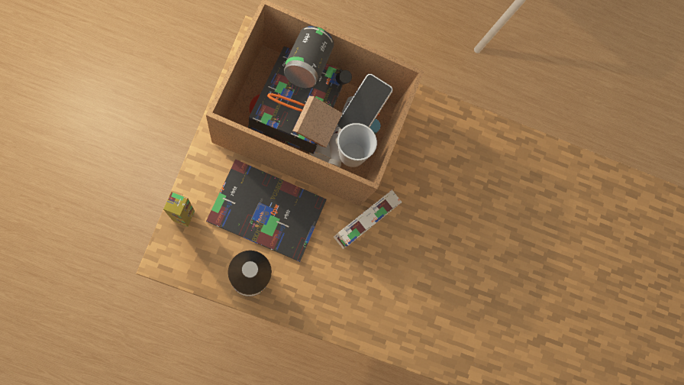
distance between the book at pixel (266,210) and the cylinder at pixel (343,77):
37 centimeters
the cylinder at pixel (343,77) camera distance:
144 centimeters
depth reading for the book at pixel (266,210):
150 centimeters
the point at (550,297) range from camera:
157 centimeters
